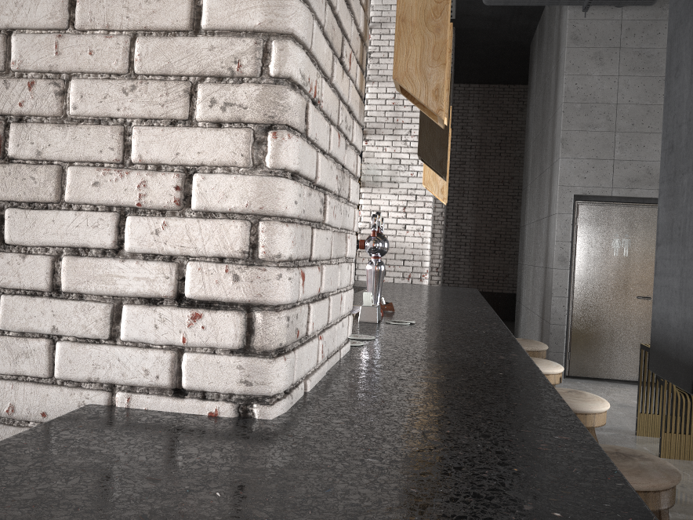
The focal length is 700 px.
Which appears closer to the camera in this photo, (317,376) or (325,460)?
(325,460)

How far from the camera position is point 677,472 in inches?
75.9

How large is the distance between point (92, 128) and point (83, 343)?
34 centimetres

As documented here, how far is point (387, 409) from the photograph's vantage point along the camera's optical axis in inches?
45.7

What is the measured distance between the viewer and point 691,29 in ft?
13.8

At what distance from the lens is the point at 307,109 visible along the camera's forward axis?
1.15 m

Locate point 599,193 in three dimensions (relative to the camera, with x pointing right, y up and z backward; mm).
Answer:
(2824, 745, -7758)

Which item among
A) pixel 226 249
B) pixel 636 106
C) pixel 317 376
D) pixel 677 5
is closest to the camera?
pixel 226 249

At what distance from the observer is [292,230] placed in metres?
1.09

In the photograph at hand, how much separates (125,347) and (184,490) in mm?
398

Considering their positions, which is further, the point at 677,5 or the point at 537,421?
the point at 677,5

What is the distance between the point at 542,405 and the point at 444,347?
0.72 meters

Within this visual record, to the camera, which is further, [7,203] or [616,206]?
[616,206]

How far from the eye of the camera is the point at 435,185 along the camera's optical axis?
3583 millimetres

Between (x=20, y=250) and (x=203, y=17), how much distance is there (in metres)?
0.47

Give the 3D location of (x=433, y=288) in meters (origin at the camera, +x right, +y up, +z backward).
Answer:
(0.66, -0.21, -5.24)

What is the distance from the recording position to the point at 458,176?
14.8 metres

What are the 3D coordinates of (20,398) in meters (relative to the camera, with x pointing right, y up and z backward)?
(-0.51, -0.22, -1.10)

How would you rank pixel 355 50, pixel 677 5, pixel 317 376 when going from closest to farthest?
pixel 317 376 < pixel 355 50 < pixel 677 5

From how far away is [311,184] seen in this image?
125cm

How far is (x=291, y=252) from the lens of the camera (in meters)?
1.09

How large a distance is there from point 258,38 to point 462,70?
13.4 meters

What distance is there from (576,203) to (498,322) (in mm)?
5592
